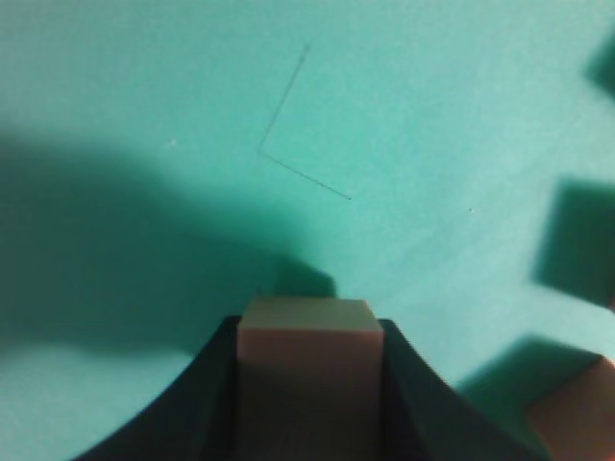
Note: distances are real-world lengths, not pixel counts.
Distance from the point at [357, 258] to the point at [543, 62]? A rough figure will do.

68 mm.

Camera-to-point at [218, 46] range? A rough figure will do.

115 mm.

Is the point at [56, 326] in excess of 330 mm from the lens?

No.

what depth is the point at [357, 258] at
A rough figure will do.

130 mm.

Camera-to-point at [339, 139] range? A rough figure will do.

121 mm.

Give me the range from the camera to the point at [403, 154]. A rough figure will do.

123 mm.

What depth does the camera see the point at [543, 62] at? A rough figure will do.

117 mm.

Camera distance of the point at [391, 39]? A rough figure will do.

115 mm.

